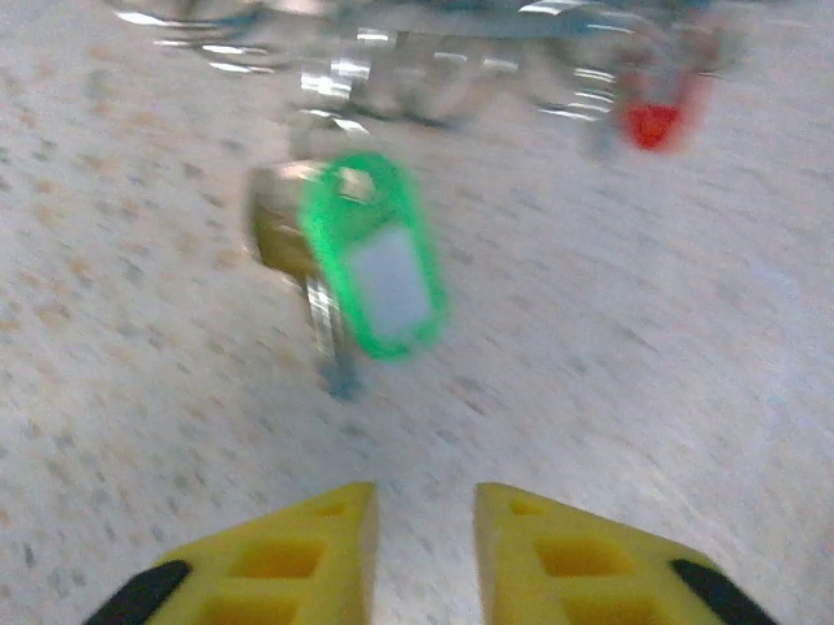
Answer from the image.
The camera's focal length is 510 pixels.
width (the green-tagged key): 2.4 cm
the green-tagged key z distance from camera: 10.4 cm
